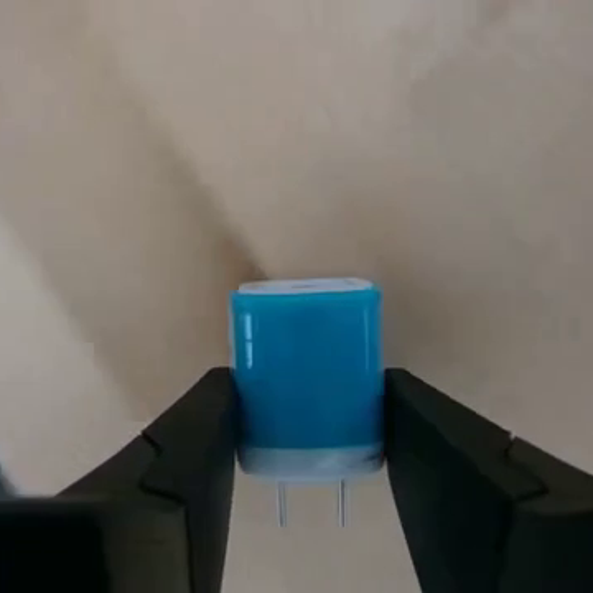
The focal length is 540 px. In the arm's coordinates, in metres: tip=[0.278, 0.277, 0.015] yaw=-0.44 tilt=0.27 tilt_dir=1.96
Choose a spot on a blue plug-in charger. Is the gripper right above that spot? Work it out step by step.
Blue plug-in charger: pixel (303, 378)
Going straight down, the gripper lands at: (308, 389)
Gap right in the picture ≈ 0.001 m
Gap up in the picture ≈ 0.007 m
Picture right, in the arm's axes = (cos(yaw), sin(yaw)) = (cos(-0.44), sin(-0.44)) = (0.905, -0.426)
Picture up, in the arm's axes = (-sin(yaw), cos(yaw)) = (0.426, 0.905)
Move = gap right × picture right + gap up × picture up = 0.001 × (0.905, -0.426) + 0.007 × (0.426, 0.905) = (0.004, 0.006) m
Goal = tip + move = (0.278, 0.277) + (0.004, 0.006) = (0.282, 0.283) m
Length of the move = √(0.004² + 0.006²) = 0.007 m
Lined up (within 0.02 m)? 0.007 < 0.02, so yes
